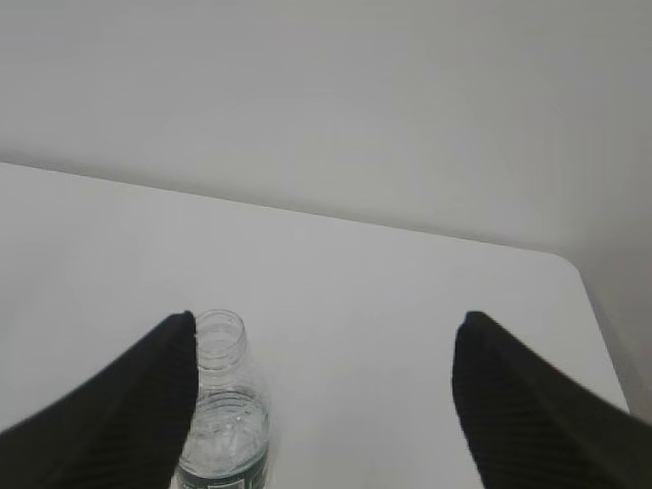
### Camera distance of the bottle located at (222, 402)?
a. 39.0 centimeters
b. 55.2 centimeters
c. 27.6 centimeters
c. 27.6 centimeters

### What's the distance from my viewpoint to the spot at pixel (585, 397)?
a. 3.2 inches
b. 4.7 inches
a. 3.2 inches

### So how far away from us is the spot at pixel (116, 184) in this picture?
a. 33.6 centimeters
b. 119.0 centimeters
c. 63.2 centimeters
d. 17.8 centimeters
c. 63.2 centimeters

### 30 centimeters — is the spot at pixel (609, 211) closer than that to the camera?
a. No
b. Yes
a. No

